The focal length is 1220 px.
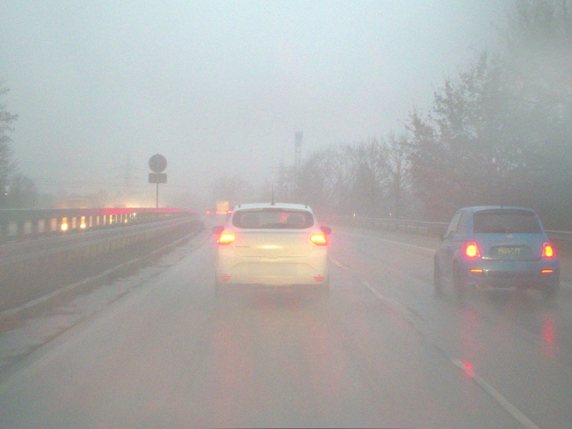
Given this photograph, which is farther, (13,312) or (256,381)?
(256,381)

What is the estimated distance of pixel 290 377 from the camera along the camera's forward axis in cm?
1699

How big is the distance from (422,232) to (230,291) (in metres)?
3.07

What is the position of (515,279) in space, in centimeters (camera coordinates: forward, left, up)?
(1787, -336, -94)

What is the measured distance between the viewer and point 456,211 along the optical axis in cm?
1794

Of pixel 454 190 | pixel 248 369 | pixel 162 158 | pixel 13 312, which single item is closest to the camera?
pixel 13 312

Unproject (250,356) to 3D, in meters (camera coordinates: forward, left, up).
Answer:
(17.07, 0.50, -1.96)

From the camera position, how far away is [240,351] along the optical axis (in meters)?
17.0

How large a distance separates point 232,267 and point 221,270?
0.18 m

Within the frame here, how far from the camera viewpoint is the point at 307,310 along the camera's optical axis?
17.1m

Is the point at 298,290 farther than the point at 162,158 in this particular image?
No

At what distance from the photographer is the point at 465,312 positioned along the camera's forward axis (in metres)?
18.0

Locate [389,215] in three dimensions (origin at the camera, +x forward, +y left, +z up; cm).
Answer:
(1816, -153, -2)

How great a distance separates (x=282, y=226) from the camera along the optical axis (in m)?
17.2

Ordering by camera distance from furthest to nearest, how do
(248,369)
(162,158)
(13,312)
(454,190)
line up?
(162,158), (454,190), (248,369), (13,312)

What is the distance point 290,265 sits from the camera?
17067mm

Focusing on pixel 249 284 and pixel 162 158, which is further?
pixel 162 158

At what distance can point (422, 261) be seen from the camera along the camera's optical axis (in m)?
18.0

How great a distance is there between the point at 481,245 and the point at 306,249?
2.76 metres

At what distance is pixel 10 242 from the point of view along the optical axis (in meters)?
19.9

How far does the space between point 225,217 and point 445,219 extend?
10.9 feet

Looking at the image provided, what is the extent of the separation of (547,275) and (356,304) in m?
2.97

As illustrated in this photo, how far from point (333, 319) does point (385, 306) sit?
4.14ft
